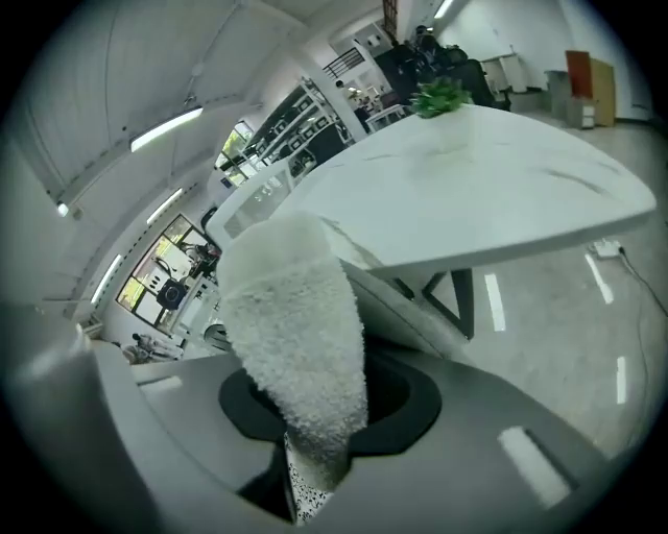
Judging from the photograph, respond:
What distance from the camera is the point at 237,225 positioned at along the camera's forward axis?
41.9 centimetres

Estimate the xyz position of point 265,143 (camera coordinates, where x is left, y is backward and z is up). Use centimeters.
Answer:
(142.7, -262.0, 240.9)

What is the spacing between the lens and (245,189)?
1.360ft

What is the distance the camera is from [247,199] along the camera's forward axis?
1.416 ft

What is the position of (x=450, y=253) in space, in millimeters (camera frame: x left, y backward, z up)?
(-69, -82, 4)

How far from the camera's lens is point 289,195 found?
0.626 m

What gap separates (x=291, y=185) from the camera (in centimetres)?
65.1

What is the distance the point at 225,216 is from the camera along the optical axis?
0.371 meters

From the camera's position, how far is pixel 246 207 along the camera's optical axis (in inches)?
17.21

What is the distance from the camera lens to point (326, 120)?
2.106 m

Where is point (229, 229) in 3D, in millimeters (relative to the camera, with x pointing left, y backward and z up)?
(301, -393, 88)

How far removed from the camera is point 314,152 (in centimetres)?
195.9
